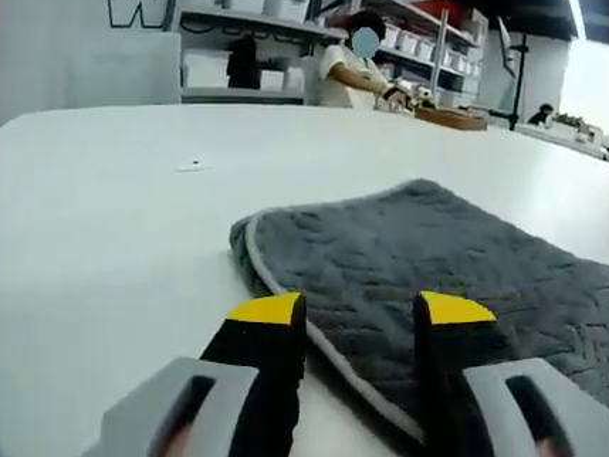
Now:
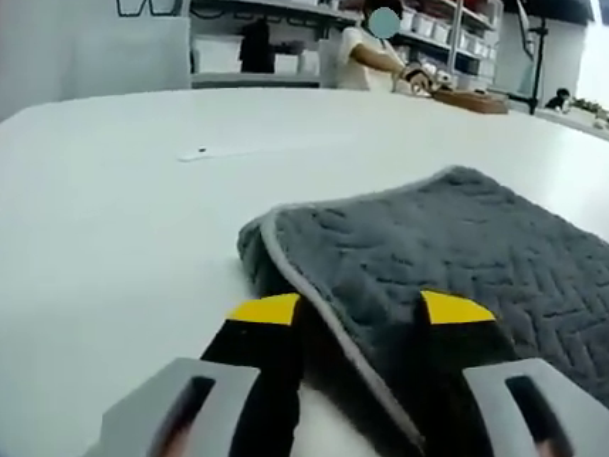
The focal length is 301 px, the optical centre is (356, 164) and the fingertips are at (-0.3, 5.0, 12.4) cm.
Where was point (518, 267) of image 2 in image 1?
[460, 262]
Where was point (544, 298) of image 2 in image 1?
[481, 287]
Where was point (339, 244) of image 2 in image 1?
[313, 238]
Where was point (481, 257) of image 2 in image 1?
[427, 253]
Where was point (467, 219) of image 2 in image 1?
[421, 224]
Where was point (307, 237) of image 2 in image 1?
[282, 235]
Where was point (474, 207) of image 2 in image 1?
[429, 214]
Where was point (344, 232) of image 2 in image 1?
[314, 231]
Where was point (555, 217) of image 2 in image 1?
[505, 223]
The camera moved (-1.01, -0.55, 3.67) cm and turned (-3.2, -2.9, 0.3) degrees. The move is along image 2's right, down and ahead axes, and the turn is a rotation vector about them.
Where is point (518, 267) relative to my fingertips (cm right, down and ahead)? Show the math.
In image 1: (460, 262)
Lens distortion: too large to triangulate
Depth by eye ≈ 15.7 cm
Right of the camera ≈ 9.9 cm
Down from the camera ≈ 6.3 cm
From the fingertips = (right, down, depth) - fingertips = (9.9, 6.3, 15.7) - (-0.3, 5.0, 12.4) = (10.2, 1.3, 3.3) cm
Between the fingers? no
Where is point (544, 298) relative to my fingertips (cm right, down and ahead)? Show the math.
In image 1: (481, 287)
Lens distortion: too large to triangulate
Depth by eye ≈ 13.0 cm
Right of the camera ≈ 10.4 cm
Down from the camera ≈ 7.4 cm
From the fingertips = (right, down, depth) - fingertips = (10.4, 7.4, 13.0) - (-0.3, 5.0, 12.4) = (10.7, 2.4, 0.6) cm
Between the fingers? no
